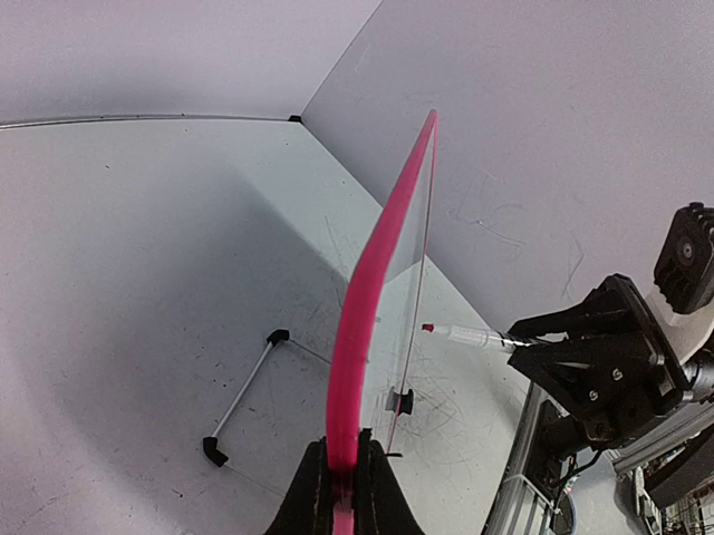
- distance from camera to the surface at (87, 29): 0.342 m.
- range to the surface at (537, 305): 0.655 m.
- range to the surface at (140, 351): 0.283 m.
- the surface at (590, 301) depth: 0.194 m.
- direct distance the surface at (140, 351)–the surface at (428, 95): 0.643 m.
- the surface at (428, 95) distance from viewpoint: 0.669 m.
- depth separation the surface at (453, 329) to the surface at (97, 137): 0.226 m.
